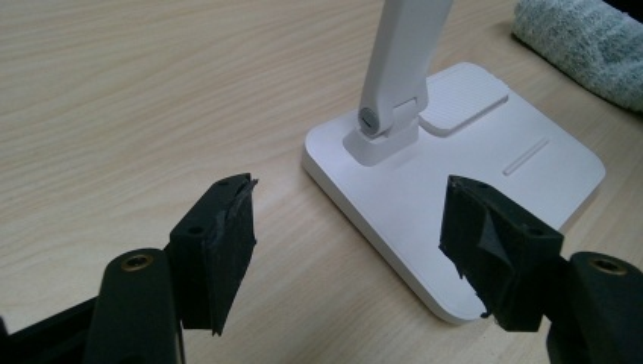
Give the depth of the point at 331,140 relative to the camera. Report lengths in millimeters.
The depth is 179 millimeters.
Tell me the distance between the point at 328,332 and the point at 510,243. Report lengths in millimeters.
Just about 90 millimeters.
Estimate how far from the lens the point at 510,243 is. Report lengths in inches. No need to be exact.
Roughly 3 inches from the viewpoint.
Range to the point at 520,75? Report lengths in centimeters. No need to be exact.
It's 29 centimeters away.
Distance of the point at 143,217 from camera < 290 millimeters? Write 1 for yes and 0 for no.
1
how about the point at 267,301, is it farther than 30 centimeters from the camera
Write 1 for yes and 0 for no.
0
